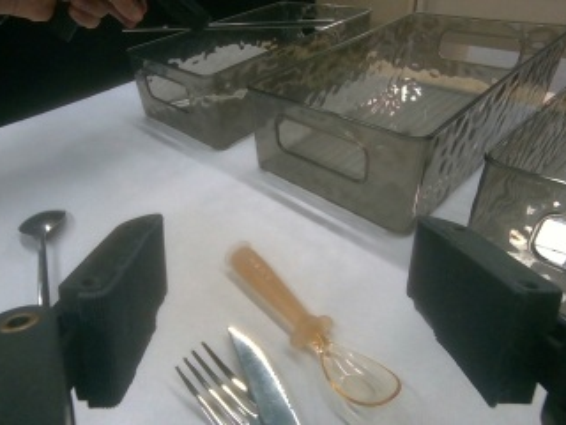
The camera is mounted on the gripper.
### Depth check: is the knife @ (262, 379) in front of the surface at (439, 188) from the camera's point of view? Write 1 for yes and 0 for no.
1

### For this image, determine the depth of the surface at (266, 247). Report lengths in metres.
Roughly 0.271 metres

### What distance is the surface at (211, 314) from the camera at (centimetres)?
Roughly 22.8 centimetres

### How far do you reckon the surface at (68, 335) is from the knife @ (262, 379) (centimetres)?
Roughly 14.6 centimetres

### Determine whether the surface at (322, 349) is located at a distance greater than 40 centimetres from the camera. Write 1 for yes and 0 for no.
0

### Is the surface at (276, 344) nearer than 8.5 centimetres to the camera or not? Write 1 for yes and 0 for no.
0

